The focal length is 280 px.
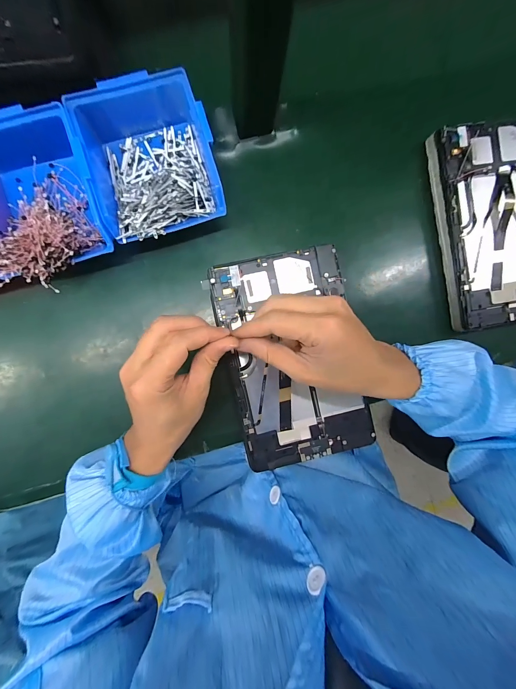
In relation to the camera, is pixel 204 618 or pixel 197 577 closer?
pixel 204 618

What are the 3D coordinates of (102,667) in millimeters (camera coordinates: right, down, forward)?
(-125, 261, 228)

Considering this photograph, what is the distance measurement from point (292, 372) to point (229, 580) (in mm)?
206

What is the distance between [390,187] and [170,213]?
313 mm

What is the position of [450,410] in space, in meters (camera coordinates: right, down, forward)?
(0.174, 0.060, 0.254)

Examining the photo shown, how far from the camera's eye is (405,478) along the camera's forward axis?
0.981 m

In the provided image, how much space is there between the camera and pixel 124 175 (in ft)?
1.074

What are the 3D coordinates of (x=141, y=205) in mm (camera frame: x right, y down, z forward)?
(-124, -148, 300)

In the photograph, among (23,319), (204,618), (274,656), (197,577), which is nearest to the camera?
(274,656)

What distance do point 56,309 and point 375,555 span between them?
42.4 centimetres

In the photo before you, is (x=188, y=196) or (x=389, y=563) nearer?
(x=389, y=563)

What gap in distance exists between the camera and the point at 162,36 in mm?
403

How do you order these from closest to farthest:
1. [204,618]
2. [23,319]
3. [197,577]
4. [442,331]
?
[204,618], [197,577], [23,319], [442,331]

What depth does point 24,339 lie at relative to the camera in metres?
0.330

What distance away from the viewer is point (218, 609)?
0.804 ft

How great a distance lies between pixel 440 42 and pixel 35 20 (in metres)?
0.520

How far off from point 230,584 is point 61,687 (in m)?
0.141

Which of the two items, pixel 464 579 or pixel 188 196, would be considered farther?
pixel 188 196

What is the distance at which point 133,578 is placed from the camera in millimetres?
315

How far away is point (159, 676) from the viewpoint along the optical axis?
20.4cm

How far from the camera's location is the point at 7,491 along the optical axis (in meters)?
0.329

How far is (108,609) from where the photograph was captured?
0.909 feet

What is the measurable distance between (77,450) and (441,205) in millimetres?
536
